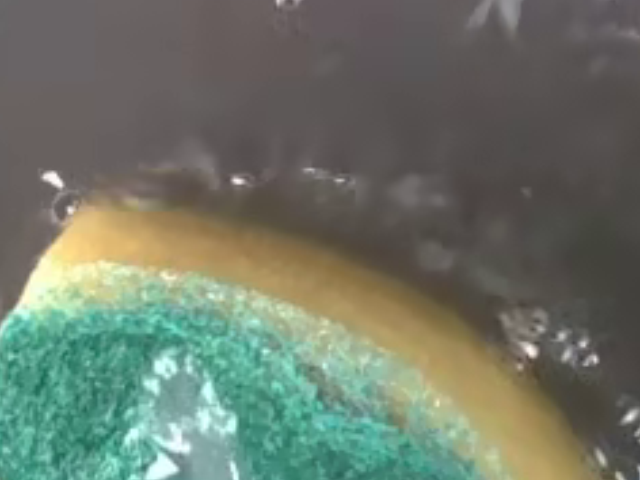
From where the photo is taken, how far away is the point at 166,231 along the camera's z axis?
86mm

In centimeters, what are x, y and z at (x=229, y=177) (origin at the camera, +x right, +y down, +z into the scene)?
(-1.0, -0.6, 9.3)

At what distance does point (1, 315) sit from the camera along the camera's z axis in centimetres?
9.5

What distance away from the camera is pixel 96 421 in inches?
3.13

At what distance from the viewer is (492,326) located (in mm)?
92

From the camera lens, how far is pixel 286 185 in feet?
0.306

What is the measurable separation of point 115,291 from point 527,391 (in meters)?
0.040

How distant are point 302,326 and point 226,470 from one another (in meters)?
0.015

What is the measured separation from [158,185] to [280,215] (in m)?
0.013

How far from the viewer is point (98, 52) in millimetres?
91

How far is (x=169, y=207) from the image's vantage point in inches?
3.67

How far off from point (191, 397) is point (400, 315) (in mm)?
20

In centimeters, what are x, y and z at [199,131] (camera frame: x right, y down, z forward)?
(-1.3, -1.1, 9.2)

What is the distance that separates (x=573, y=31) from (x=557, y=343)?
0.104 ft

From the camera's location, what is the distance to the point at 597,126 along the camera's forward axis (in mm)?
92

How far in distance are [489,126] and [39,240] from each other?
0.049m

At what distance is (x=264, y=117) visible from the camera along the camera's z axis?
0.303 feet

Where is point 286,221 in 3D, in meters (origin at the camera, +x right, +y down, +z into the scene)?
(-0.004, -0.002, 0.094)
